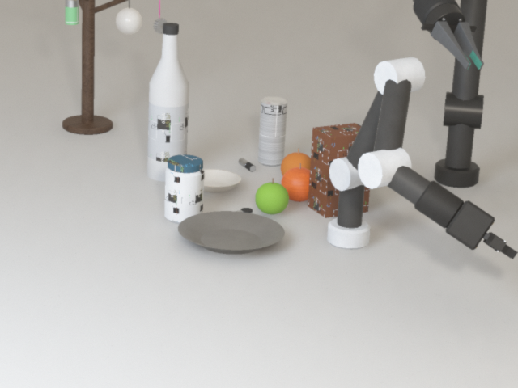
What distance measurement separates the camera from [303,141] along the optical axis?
116.07 inches

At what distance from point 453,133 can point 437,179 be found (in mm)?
99

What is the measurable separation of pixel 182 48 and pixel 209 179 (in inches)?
42.48

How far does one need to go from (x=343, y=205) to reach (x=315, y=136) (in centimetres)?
19.7

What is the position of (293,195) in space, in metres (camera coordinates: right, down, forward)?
(0.064, 0.002, 2.565)

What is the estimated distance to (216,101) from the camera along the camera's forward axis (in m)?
3.210

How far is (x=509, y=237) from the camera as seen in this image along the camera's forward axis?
8.111ft

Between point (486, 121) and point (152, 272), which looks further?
point (486, 121)

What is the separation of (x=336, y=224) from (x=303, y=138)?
1.982 feet

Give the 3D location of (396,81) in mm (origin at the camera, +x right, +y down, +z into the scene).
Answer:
(219, -180, 2193)

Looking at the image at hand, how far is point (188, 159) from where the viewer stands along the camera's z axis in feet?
8.014

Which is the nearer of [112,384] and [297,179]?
[112,384]

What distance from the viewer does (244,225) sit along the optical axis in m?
2.437

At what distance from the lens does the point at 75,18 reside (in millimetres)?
2744

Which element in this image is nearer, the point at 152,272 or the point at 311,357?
the point at 311,357

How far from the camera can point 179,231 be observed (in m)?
2.356

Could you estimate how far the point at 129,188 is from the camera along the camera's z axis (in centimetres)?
261.5

